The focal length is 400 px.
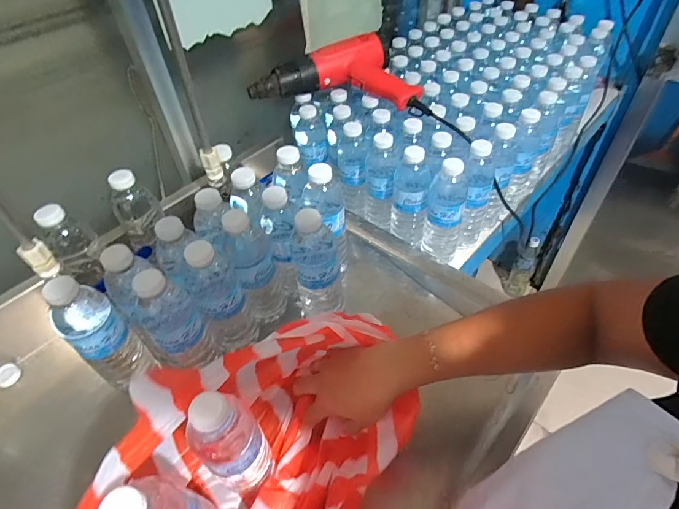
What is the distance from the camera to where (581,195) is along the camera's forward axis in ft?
4.553

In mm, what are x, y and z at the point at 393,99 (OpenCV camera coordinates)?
(94, -274, 708)

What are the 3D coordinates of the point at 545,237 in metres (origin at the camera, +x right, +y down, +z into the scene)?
(0.768, -0.063, 1.501)

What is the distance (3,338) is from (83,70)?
0.461 metres

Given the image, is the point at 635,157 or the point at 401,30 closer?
the point at 401,30

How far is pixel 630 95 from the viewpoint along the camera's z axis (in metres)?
1.044

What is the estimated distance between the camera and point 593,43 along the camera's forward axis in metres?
0.875

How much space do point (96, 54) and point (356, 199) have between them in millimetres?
525

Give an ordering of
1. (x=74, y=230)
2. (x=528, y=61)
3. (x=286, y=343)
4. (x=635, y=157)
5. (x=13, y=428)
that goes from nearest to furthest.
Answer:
(x=286, y=343), (x=74, y=230), (x=13, y=428), (x=528, y=61), (x=635, y=157)

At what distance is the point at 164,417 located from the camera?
35.0cm

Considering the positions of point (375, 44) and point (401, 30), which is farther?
point (401, 30)

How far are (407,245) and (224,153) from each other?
0.344m

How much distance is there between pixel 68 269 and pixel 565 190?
1.418m

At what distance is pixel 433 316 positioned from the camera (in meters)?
0.619

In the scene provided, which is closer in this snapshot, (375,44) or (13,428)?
(13,428)

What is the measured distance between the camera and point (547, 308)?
0.373 m

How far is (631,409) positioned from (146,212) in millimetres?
588

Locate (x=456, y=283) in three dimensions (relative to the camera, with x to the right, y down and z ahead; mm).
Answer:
(186, 46, 641)

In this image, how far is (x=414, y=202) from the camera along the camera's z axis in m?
0.651

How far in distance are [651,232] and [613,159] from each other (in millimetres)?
847

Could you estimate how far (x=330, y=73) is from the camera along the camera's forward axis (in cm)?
72.0

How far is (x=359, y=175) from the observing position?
0.712 metres

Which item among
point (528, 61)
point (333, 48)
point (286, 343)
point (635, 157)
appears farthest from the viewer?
point (635, 157)
